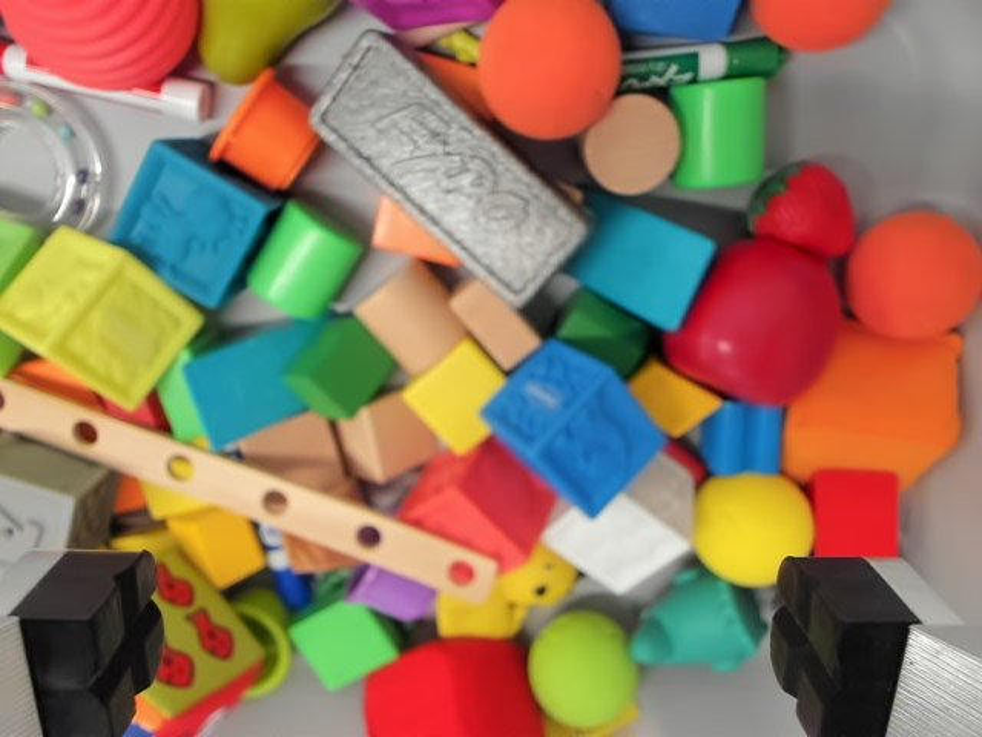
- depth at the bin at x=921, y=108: 15.0in.
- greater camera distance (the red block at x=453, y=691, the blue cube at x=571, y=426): The red block.
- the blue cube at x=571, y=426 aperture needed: 2.9in.
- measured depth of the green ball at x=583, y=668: 16.5in.
